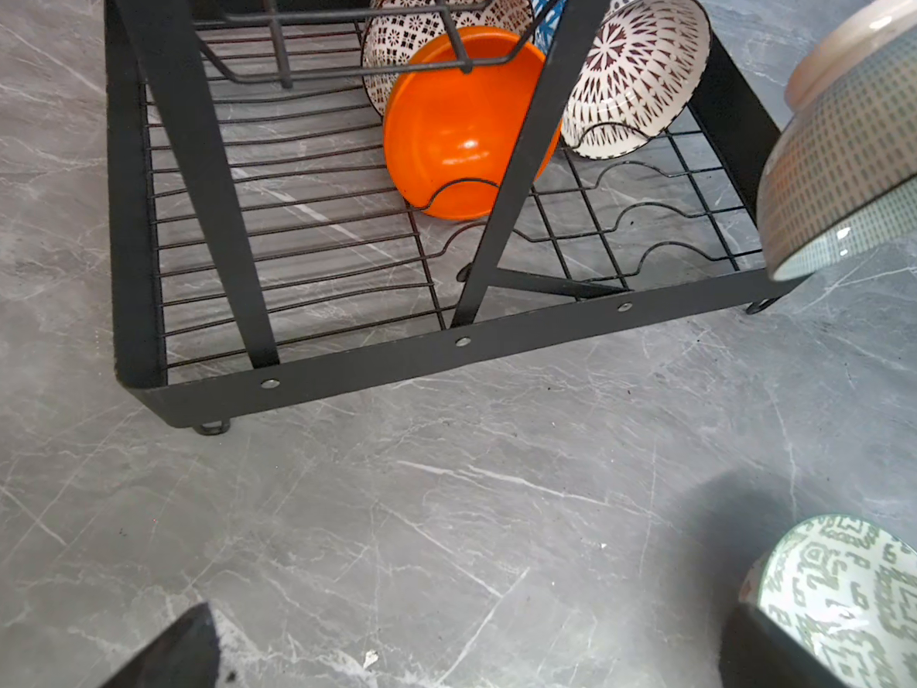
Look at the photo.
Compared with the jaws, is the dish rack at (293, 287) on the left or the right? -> Left.
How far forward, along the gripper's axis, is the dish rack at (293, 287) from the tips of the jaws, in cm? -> About 24.7 cm.
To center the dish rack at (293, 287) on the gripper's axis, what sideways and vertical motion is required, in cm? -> 10.9 cm to the left, 3.3 cm down.
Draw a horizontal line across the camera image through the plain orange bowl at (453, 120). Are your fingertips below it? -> Yes.
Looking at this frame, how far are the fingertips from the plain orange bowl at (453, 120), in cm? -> About 30.0 cm.
